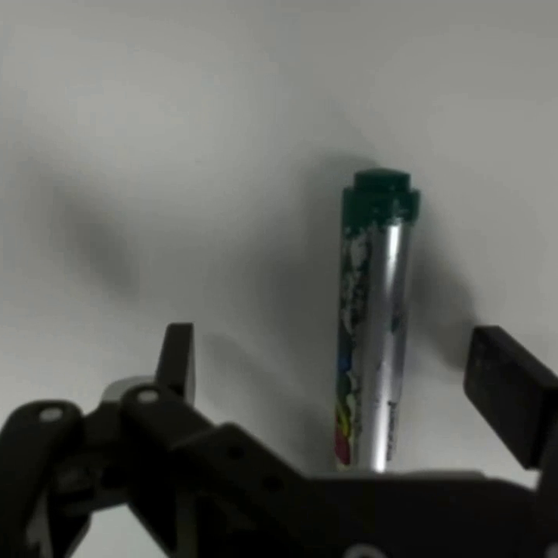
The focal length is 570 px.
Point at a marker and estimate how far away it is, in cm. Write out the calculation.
Location: (379, 211)
Endpoints: (339, 317), (406, 322)
Apparent size = √((406 - 339)² + (322 - 317)²) = 67 px
True size ≈ 1.8 cm
Depth = focal length · true size / apparent size = 570 · 1.8 / 67 = 15.3 cm
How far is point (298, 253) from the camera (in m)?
0.166
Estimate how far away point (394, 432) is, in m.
0.162
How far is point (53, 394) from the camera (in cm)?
18.5
